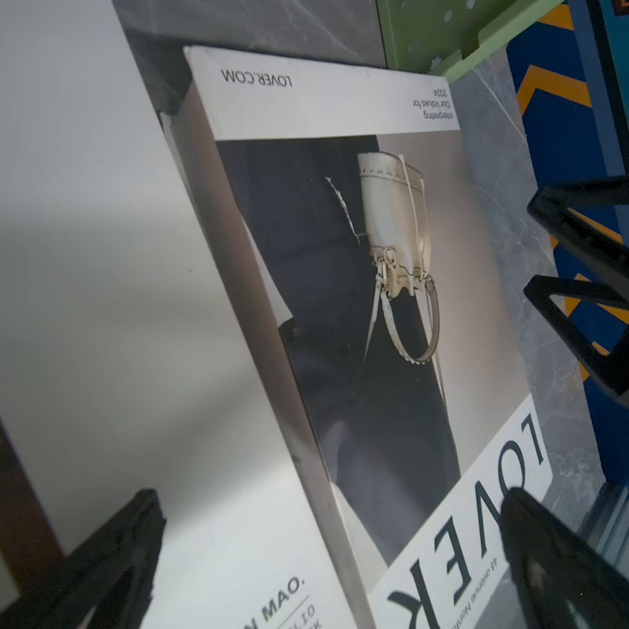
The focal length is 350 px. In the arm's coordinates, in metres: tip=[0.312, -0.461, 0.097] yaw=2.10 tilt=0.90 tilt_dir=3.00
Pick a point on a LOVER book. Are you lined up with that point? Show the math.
LOVER book: pixel (366, 273)
Where the gripper would land if it went straight down: (246, 475)
Gap right in the picture ≈ 0.047 m
Gap up in the picture ≈ 0.079 m
Picture right, in the arm's axes = (cos(yaw), sin(yaw)) = (cos(2.10), sin(2.10)) = (-0.505, 0.863)
Picture up, in the arm's axes = (-sin(yaw), cos(yaw)) = (-0.863, -0.505)
Move = gap right * picture right + gap up * picture up = 0.047 * (-0.505, 0.863) + 0.079 * (-0.863, -0.505) = (-0.092, 0.001) m
Goal = tip + move = (0.312, -0.461) + (-0.092, 0.001) = (0.220, -0.460) m
Length of the move = sqrt((-0.092)^2 + 0.001^2) = 0.092 m
Lined up (within 0.02 m)? 0.092 >= 0.02, so no
